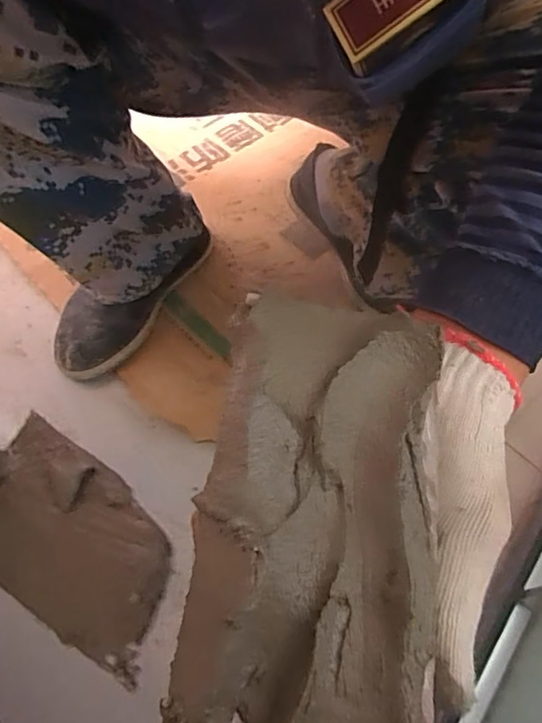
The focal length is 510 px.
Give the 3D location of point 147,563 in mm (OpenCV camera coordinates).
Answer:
(-46, 75, 193)

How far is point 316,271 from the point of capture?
67.8 cm

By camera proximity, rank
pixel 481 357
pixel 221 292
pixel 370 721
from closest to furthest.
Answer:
pixel 370 721 → pixel 481 357 → pixel 221 292

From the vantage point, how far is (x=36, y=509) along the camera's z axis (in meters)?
0.231

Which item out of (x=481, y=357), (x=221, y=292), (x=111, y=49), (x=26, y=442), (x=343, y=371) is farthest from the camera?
(x=221, y=292)

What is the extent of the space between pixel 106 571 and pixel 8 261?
623 mm

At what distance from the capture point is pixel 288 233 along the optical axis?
0.722m

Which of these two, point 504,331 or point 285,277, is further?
point 285,277

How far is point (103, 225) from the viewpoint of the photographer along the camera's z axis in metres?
0.512

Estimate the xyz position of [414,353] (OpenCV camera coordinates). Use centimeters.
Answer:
(5.7, -0.3, 19.9)

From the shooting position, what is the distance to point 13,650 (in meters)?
0.496

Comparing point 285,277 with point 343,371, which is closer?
point 343,371

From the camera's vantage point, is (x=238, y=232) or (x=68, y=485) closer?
(x=68, y=485)

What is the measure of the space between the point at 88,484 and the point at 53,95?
10.96 inches

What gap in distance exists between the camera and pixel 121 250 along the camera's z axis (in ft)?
1.793

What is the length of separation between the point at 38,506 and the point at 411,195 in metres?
0.358

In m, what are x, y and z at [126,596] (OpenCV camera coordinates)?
(-0.054, 0.088, 0.194)

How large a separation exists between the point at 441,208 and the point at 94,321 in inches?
16.01

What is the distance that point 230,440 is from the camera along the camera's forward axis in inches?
7.37

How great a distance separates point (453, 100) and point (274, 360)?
291 millimetres

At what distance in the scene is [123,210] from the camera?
49.9 cm

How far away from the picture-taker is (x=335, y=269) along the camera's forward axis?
0.671 metres

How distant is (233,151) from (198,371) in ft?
1.289
